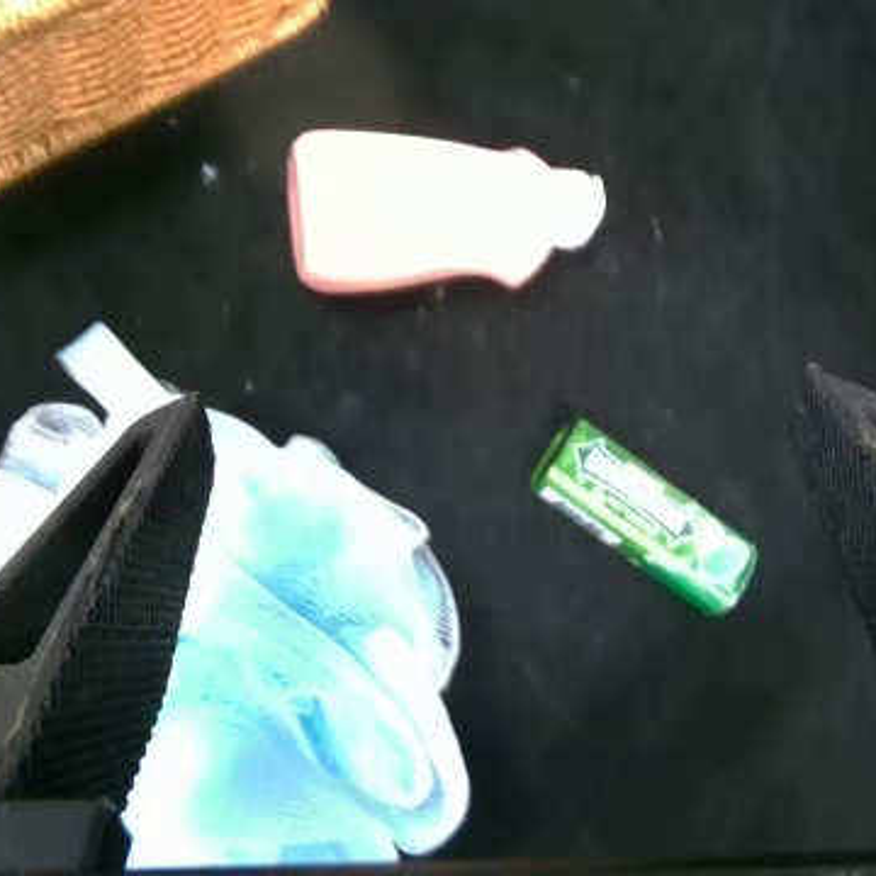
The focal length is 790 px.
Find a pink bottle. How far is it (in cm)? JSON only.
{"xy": [417, 210], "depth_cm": 26.2}
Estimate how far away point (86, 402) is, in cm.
24.3
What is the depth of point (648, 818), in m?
0.257
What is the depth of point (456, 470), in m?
0.270
